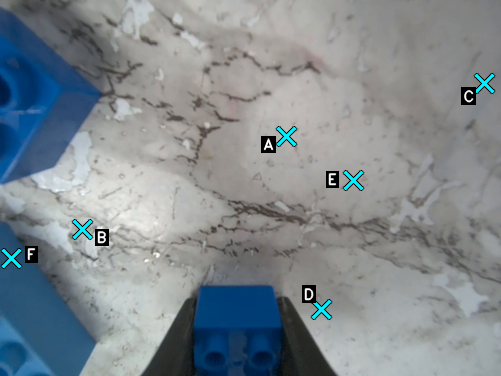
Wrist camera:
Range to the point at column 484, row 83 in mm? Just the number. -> 84
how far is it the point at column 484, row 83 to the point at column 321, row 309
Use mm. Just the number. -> 101
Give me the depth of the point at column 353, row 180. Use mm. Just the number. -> 88
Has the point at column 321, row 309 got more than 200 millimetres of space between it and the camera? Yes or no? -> No.
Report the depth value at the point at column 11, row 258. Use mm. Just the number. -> 74
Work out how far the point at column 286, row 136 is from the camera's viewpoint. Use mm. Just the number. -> 80
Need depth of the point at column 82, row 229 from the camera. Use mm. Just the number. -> 80
